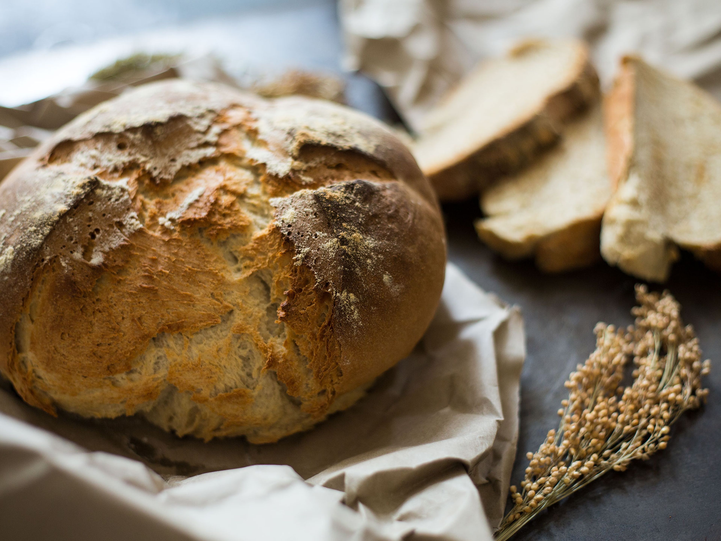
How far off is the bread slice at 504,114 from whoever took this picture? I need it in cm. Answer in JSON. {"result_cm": 39.4}
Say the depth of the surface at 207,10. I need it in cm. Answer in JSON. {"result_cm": 51.1}
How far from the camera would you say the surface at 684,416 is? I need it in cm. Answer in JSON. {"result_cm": 30.4}
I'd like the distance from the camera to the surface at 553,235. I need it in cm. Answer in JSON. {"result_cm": 35.1}
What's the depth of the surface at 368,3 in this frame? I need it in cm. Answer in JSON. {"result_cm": 45.1}
